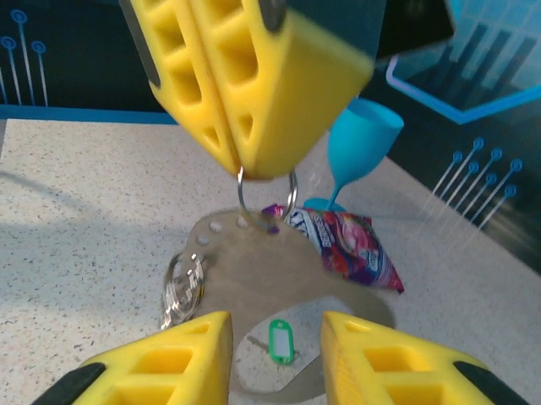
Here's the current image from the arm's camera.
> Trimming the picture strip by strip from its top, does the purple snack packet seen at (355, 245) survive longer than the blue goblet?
yes
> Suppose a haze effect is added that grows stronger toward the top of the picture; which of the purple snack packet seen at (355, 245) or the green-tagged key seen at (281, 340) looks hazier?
the purple snack packet
